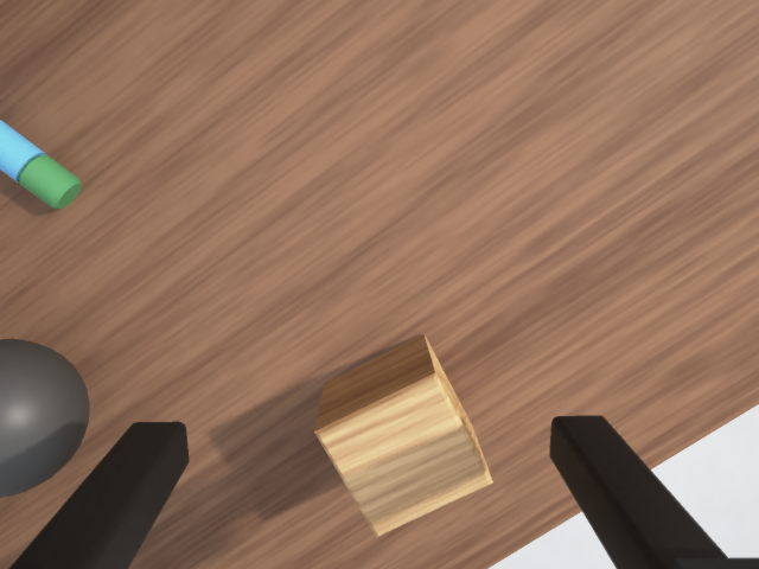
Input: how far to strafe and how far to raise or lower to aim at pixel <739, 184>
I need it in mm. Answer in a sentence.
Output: Aiming the tool tip at pixel <739, 184> without moving forward requires 109 millimetres right and 55 millimetres up.
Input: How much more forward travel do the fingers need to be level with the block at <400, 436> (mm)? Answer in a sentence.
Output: The axial distance from the jaws to the block at <400, 436> is 14 millimetres.
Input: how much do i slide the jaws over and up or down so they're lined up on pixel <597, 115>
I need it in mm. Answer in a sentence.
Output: Getting the TCP in line with pixel <597, 115> takes 65 millimetres right and 75 millimetres up.
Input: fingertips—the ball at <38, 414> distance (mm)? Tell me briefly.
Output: Distance from the fingertips to the ball at <38, 414>: 86 millimetres.
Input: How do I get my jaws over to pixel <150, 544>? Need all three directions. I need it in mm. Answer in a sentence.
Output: The fingertips will meet pixel <150, 544> after a gripper-frame move of 74 millimetres left, 63 millimetres down and 49 millimetres forward.
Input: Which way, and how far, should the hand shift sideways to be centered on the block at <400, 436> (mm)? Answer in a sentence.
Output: Seen from the wrist camera, the block at <400, 436> is offset from the fingertips by 8 millimetres right.
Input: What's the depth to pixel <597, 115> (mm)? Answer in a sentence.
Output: As far as I can tell, pixel <597, 115> is 164 millimetres from the camera.
